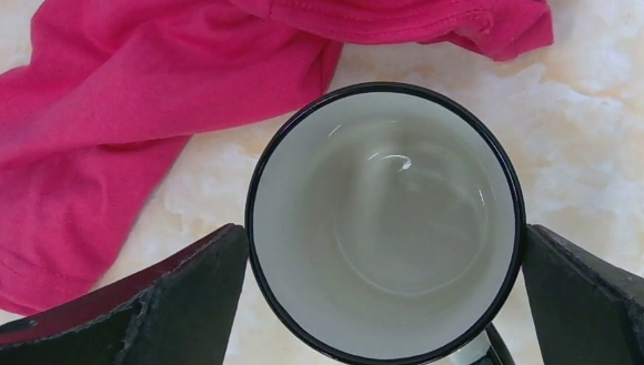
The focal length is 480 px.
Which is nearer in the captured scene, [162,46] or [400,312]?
[400,312]

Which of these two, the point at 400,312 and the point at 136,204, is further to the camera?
the point at 136,204

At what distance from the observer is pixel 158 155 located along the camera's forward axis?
26.9 cm

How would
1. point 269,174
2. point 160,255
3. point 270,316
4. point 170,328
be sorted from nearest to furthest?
point 170,328, point 269,174, point 270,316, point 160,255

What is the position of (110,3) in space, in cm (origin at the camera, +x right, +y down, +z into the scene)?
(-11.0, -9.4, 26.4)

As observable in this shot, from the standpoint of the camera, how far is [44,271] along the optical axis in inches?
10.66

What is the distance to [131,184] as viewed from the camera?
27.0cm

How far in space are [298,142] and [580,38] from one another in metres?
0.163

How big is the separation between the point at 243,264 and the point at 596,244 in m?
0.166

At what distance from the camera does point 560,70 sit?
0.221 meters

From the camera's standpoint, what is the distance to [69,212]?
0.271 meters

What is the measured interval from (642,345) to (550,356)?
1.88 inches

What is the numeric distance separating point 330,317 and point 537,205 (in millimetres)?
132

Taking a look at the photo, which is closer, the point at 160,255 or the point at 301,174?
the point at 301,174

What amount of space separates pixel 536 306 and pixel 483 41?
0.121m

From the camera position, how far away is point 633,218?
0.208 m

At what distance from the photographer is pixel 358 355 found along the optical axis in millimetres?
131

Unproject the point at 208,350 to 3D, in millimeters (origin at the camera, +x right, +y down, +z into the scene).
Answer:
(-27, 41, 121)

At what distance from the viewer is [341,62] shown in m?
0.254

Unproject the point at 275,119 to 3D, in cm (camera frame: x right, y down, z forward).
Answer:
(-2.4, -3.4, 26.4)

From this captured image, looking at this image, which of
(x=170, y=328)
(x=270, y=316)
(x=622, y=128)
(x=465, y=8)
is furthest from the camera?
(x=270, y=316)

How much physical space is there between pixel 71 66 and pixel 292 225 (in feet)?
0.670

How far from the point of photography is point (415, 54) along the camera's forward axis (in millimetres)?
243
